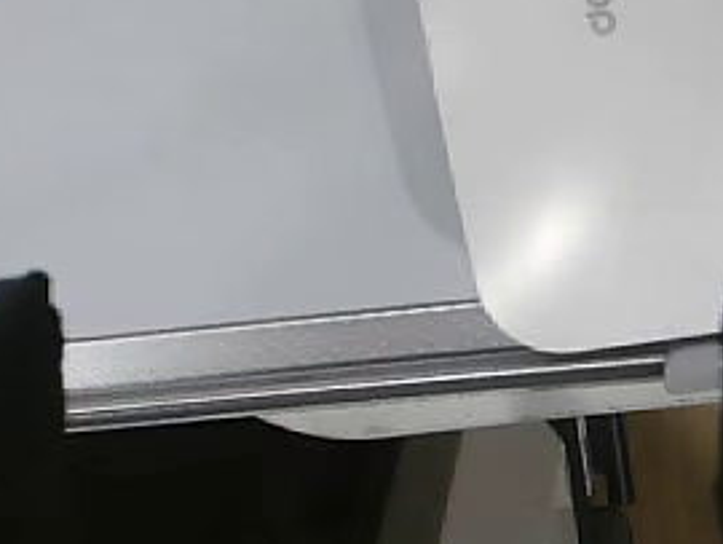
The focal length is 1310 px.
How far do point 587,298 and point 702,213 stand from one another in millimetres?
25

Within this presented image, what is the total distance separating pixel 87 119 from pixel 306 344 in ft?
0.210

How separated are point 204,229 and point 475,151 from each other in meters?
0.070

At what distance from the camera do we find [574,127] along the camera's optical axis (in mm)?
219

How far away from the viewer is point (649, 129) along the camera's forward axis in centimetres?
21.7

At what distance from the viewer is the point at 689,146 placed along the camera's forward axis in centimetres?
21.7

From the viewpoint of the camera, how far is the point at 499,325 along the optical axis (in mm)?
234

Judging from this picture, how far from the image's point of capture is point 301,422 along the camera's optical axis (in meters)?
0.281

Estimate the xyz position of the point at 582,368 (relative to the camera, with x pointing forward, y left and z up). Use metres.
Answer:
(0.256, -0.042, -0.018)

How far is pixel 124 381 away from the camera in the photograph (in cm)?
27.7

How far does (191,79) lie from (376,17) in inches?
1.57

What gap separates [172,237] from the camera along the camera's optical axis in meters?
0.271

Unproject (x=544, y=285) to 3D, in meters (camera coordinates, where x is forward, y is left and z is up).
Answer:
(0.230, -0.032, -0.002)

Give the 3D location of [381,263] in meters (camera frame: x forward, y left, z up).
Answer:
(0.264, -0.004, 0.002)

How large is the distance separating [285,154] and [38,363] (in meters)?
0.152

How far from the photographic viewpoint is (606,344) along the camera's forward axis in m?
0.233

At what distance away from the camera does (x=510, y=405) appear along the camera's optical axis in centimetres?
26.8

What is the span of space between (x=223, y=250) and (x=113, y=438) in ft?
0.178
